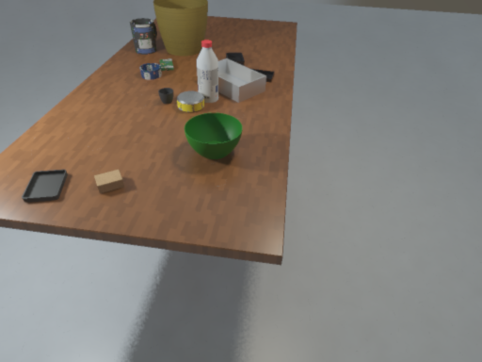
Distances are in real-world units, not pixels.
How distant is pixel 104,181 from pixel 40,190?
14.6 cm.
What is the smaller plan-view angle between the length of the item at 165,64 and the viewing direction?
15 deg.
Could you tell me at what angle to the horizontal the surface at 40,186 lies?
0 deg.
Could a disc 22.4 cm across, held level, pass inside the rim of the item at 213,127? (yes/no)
No.
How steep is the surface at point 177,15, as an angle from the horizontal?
86 deg.
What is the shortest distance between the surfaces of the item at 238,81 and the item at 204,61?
2.1 cm.
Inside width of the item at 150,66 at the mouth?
6.9 cm.
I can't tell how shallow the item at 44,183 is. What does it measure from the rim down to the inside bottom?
1.0 cm.
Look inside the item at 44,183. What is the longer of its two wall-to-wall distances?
9.1 cm.
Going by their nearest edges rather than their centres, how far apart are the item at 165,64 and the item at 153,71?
1.4 cm.
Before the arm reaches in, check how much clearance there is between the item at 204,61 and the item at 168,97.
8.0 cm.
